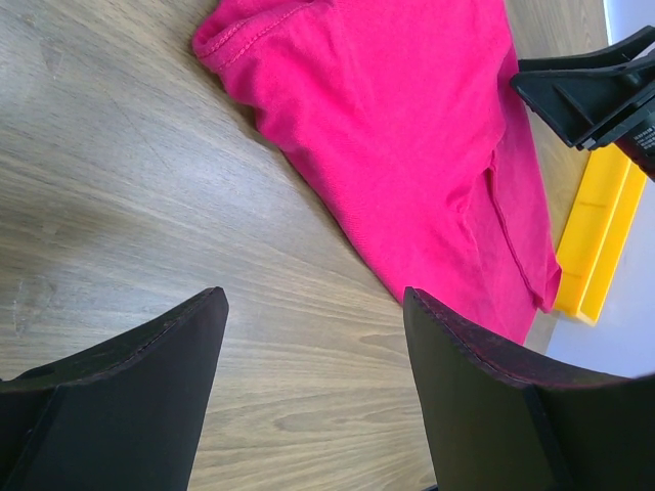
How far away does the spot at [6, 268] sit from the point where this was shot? 0.145 metres
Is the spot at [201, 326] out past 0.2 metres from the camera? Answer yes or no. no
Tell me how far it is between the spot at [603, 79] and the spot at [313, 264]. 0.283 metres
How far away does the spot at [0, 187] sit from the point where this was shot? 0.138 metres
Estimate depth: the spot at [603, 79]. 0.322 metres
